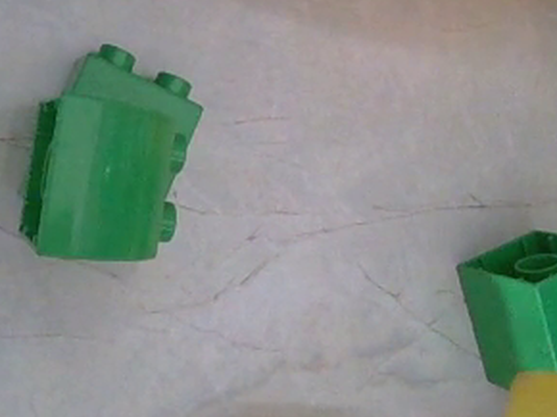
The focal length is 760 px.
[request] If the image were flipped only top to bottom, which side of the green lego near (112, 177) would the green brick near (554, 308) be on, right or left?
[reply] right
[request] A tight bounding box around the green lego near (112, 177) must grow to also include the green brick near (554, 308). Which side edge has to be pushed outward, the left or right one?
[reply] right
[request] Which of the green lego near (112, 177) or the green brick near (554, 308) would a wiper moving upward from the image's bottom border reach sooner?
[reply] the green brick
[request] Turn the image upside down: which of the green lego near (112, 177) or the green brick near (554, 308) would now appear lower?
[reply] the green lego
